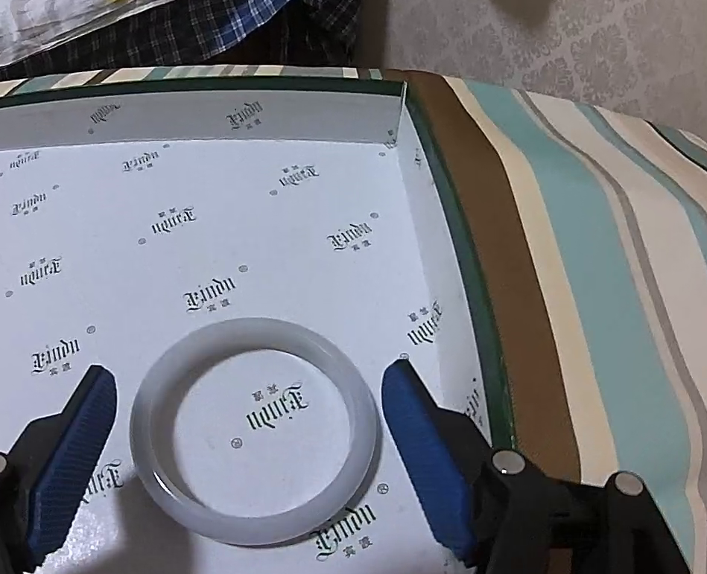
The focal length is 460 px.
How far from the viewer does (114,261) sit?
159mm

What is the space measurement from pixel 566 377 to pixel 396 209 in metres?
0.098

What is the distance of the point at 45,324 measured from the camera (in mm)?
137

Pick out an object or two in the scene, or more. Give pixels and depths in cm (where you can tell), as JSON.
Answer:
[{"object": "box", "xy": [454, 223], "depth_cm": 15.1}, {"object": "pale jade bangle", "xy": [261, 528]}]

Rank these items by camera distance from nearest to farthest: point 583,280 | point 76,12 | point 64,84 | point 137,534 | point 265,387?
1. point 137,534
2. point 265,387
3. point 583,280
4. point 64,84
5. point 76,12

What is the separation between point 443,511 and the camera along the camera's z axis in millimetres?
74

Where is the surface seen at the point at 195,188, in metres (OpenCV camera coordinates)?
(-0.068, -0.043, 0.188)

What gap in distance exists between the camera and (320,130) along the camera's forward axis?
0.701 feet

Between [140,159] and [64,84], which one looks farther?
[64,84]

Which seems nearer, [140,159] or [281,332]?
[281,332]

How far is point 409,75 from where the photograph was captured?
1.020 ft

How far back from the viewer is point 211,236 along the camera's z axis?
17.2 centimetres

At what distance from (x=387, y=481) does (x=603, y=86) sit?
70.8cm

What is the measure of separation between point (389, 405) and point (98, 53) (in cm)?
62.9

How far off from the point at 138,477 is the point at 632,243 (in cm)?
22.9

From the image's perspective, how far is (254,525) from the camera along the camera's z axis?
10.6cm

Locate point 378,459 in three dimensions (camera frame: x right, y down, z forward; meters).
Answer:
(0.009, 0.050, 0.126)

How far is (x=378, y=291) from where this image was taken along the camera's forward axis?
0.542 ft
